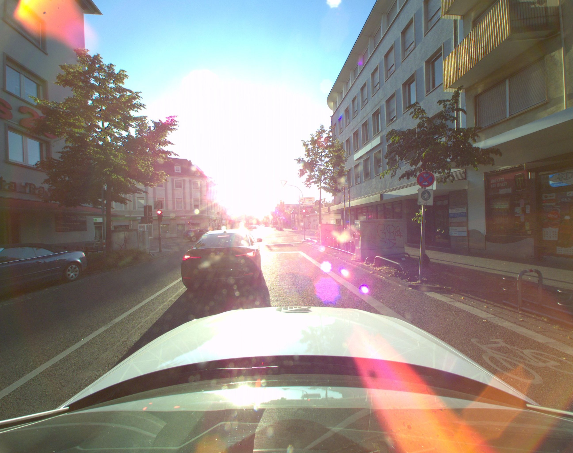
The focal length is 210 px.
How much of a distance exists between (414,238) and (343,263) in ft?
24.5

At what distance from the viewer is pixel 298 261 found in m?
9.16

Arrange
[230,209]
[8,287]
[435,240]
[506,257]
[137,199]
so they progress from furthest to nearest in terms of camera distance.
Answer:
[230,209] → [137,199] → [435,240] → [506,257] → [8,287]

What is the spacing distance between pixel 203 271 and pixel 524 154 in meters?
10.7

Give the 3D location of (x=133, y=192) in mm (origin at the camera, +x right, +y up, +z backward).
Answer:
(-9112, 1869, -12435)

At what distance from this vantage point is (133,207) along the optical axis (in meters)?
35.5

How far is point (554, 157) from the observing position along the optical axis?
6.27 meters

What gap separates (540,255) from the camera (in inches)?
274

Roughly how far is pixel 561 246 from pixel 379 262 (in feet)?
17.0

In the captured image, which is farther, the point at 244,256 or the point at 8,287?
the point at 8,287

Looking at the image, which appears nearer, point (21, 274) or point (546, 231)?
point (21, 274)

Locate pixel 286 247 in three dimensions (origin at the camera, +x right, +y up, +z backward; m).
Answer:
(-0.26, -1.53, -14.79)

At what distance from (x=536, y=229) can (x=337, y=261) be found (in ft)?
21.5

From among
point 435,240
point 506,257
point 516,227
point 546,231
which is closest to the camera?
point 546,231

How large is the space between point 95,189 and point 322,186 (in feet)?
43.6

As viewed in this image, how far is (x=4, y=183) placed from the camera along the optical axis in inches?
356

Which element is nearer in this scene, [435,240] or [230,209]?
[435,240]

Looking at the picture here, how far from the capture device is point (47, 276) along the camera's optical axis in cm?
621

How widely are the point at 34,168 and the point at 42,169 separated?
7.22ft

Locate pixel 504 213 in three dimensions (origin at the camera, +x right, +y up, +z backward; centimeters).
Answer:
(802, 42, -805)

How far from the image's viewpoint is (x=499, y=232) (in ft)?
26.8

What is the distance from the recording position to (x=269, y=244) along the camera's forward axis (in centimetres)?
1704

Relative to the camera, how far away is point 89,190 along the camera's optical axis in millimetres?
9949
